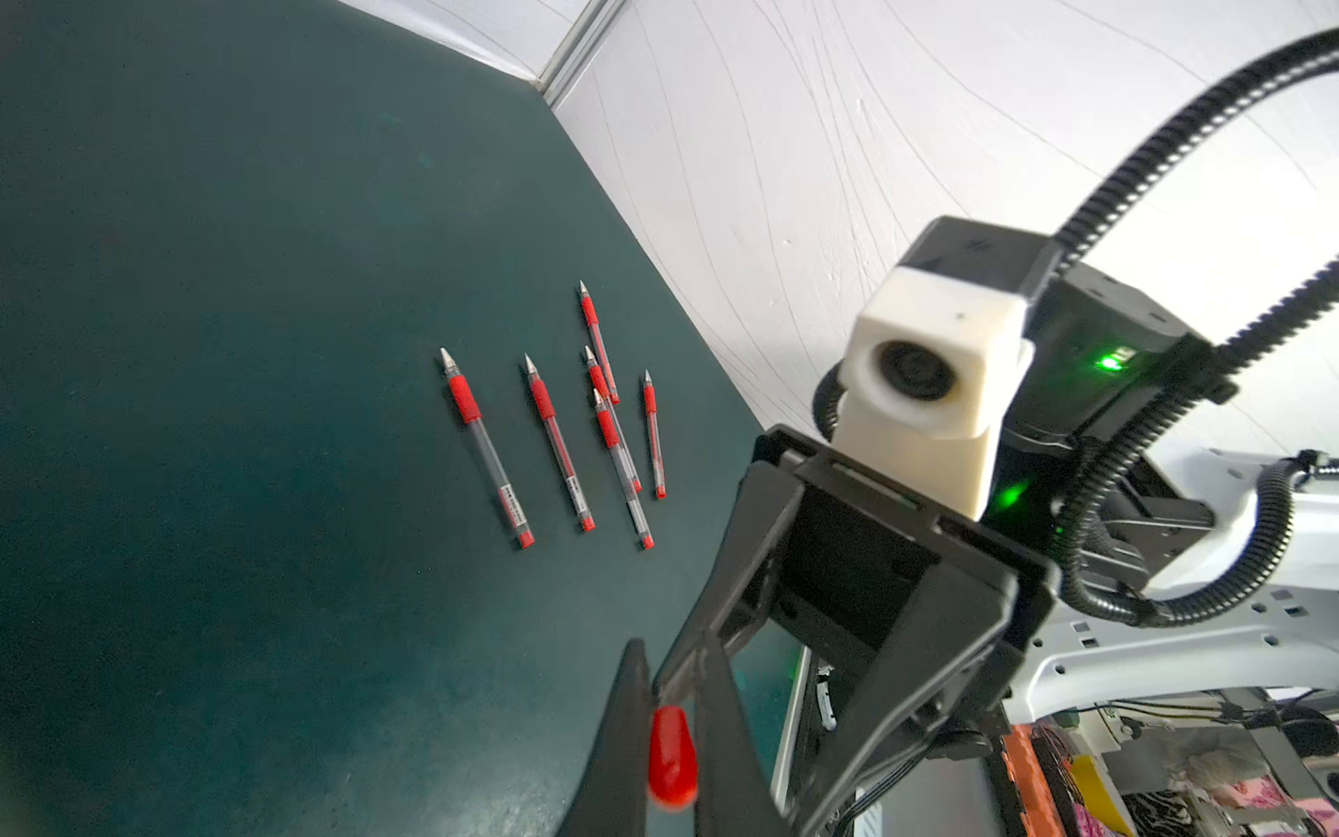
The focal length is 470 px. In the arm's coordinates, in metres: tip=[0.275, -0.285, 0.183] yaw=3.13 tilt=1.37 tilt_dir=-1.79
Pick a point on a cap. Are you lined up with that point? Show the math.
Cap: at (671, 757)
Going straight down, the gripper lands at: (347, 797)
Offset right in the picture ≈ -0.002 m
Offset up in the picture ≈ -0.015 m, after correcting for the viewing angle (in raw pixels, the point is above the landing spot)
Picture right, in the arm's axes = (cos(yaw), sin(yaw)) = (cos(3.13), sin(3.13)) = (-1.000, 0.012)
Picture up, in the arm's axes = (-sin(yaw), cos(yaw)) = (-0.012, -1.000)
Move = offset right * picture right + offset up * picture up = -0.002 * (-1.000, 0.012) + (-0.015) * (-0.012, -1.000) = (0.002, 0.015) m
Target = tip + move = (0.275, -0.285) + (0.002, 0.015) = (0.277, -0.270) m
Length of the move = sqrt(0.002^2 + 0.015^2) = 0.015 m
Lined up (within 0.02 m)? 0.015 < 0.02, so yes
